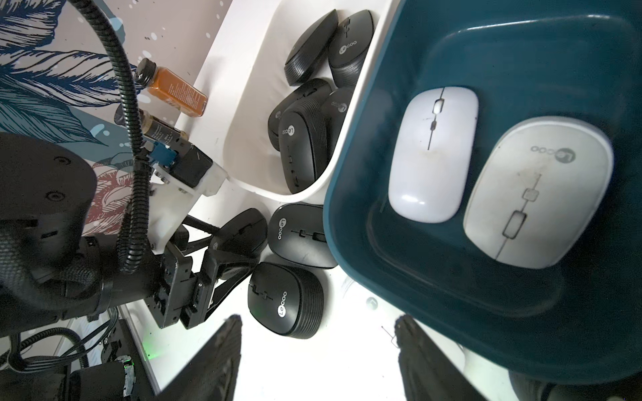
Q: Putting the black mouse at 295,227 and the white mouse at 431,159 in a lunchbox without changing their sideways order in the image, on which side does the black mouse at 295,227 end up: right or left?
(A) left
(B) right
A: A
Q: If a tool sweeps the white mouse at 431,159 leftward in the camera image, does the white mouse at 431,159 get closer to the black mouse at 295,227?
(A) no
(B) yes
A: B
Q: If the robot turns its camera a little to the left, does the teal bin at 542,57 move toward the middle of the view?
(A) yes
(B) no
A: B
